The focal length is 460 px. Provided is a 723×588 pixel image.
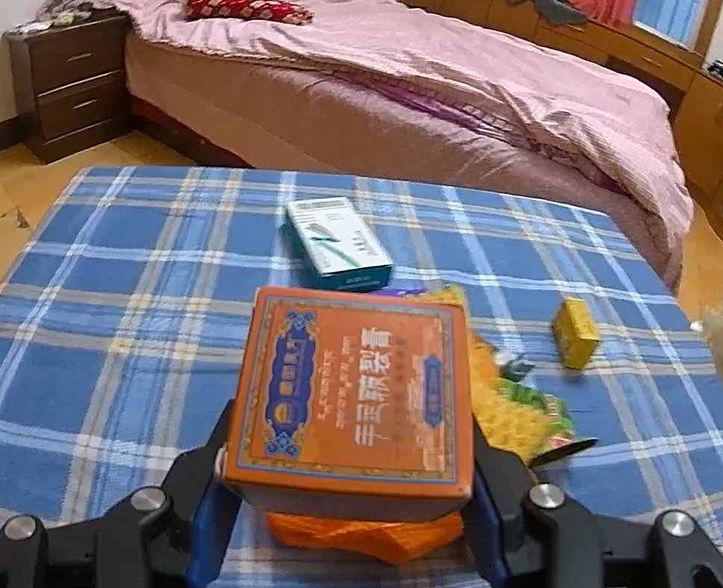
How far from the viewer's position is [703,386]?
0.28m

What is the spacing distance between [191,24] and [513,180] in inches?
47.01

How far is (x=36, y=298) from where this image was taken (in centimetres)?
24.3

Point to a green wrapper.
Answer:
[544,404]

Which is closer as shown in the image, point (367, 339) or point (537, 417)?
point (367, 339)

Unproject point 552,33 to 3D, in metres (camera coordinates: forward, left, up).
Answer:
(2.582, -1.320, 1.784)

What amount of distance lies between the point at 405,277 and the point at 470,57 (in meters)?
1.28

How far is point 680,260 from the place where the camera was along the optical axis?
759 millimetres

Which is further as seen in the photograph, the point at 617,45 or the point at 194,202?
the point at 617,45

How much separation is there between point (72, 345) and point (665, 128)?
1.80 m

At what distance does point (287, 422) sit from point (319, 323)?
0.02 m

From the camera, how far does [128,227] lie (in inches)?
12.27

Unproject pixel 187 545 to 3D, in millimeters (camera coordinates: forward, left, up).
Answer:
(67, 30, -44)

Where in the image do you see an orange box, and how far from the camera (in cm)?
(355, 390), 8.6 cm

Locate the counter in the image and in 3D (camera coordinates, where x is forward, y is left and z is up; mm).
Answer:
(121, 323), at (244, 141, -17)

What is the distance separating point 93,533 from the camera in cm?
6.6

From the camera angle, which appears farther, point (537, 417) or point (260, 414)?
point (537, 417)

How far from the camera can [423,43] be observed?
1.35m

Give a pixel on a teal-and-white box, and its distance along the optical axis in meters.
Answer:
(337, 245), 0.300 meters

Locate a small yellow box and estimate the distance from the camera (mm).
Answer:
[577,332], 268 mm

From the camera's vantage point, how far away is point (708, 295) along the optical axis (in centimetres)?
151.2

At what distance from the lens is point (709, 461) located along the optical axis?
22.6 centimetres
